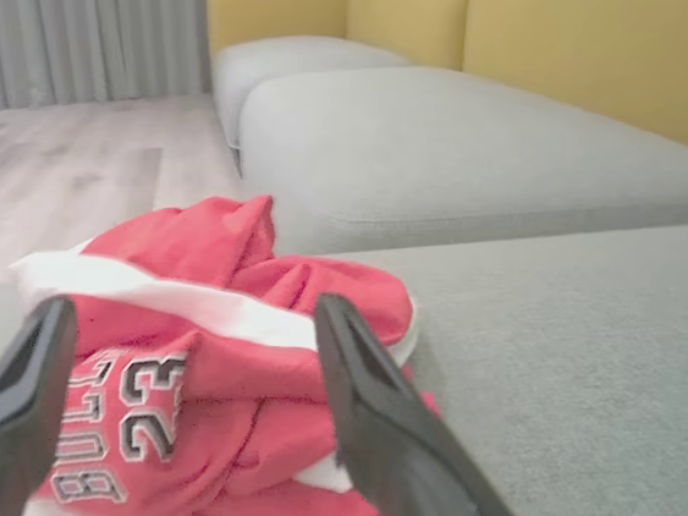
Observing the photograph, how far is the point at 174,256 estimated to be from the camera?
0.264 meters

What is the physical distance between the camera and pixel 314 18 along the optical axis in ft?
8.964

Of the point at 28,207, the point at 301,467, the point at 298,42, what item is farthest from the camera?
the point at 298,42

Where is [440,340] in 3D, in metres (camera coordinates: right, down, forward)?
(0.051, 0.046, 0.353)

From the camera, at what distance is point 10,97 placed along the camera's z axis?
3239 millimetres

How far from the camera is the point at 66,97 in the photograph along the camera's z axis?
3332 mm

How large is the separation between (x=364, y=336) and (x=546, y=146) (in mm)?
780

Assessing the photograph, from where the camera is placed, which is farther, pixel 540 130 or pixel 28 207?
pixel 28 207

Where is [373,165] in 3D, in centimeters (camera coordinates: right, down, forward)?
(3.3, -11.5, 77.6)

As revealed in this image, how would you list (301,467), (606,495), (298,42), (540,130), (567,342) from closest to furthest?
(301,467)
(606,495)
(567,342)
(540,130)
(298,42)

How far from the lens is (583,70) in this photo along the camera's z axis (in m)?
1.224

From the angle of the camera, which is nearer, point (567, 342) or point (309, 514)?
point (309, 514)

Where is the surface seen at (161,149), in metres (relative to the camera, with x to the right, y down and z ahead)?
(-0.708, -0.431, 2.279)

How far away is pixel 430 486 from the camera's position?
0.242 ft

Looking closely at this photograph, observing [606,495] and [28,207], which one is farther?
[28,207]

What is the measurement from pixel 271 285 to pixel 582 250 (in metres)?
0.288

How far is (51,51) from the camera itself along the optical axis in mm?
3222

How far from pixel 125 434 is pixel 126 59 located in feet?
11.838

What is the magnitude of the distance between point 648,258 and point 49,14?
3.557 meters

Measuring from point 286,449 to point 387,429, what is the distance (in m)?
0.135

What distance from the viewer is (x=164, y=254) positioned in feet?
0.861

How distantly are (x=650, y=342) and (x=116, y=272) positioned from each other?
28.1 cm

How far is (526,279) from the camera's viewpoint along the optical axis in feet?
1.423
